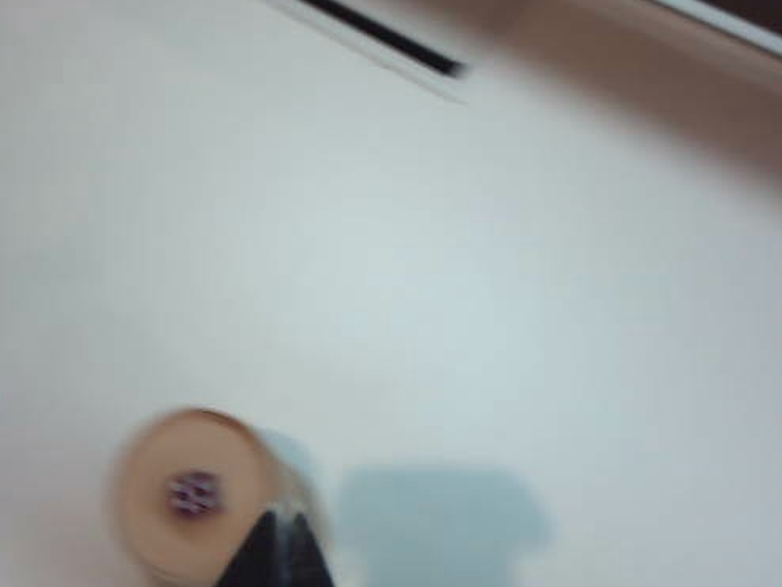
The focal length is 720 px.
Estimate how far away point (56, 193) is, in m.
0.40
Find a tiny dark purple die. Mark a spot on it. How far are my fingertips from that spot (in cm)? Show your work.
Where the fingertips would meet: at (283, 513), depth ≈ 9.6 cm
Tiny dark purple die: at (192, 492), depth ≈ 23.3 cm
Ahead = object depth - fingertip depth = 23.3 - 9.6 = 13.7 cm
Right of the fingertips ≈ -4.2 cm
Down from the fingertips ≈ 4.6 cm
Total distance = sqrt(ahead^2 + right^2 + down^2) = sqrt(13.7^2 + (-4.2)^2 + 4.6^2) = 15.0 cm
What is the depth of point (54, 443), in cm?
33.1
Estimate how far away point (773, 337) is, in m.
0.37
